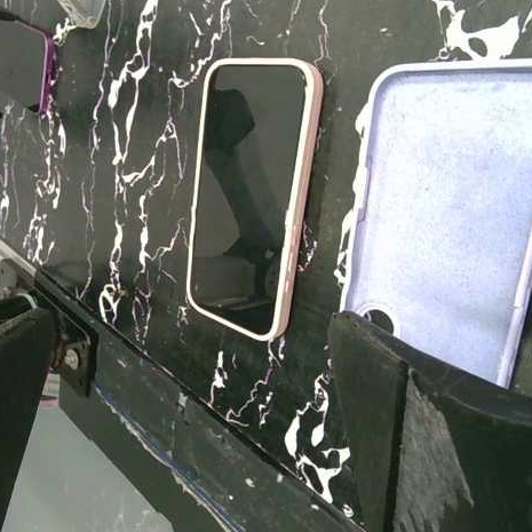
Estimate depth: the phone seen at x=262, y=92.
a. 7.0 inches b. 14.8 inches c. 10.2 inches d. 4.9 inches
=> c.
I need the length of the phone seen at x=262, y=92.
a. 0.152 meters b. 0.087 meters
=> a.
